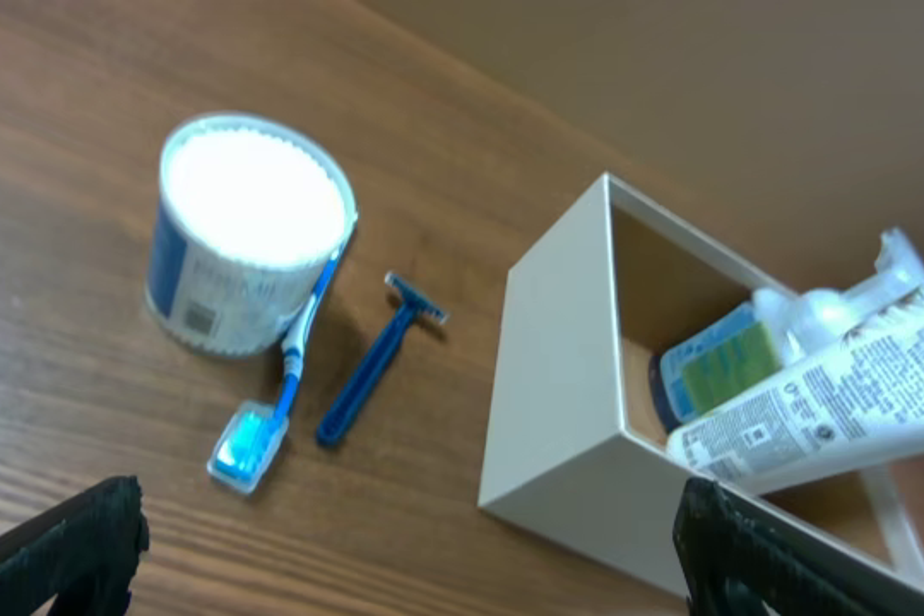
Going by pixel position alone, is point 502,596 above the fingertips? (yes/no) no
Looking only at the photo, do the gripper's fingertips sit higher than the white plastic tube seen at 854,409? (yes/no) no
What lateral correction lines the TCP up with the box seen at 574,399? right 7.2cm
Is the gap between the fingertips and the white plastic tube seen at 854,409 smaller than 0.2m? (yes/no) no
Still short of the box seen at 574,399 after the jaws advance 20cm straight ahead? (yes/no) no
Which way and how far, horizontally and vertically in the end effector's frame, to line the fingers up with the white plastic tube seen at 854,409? right 20.4cm and down 8.1cm
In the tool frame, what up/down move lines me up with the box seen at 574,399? down 7.3cm
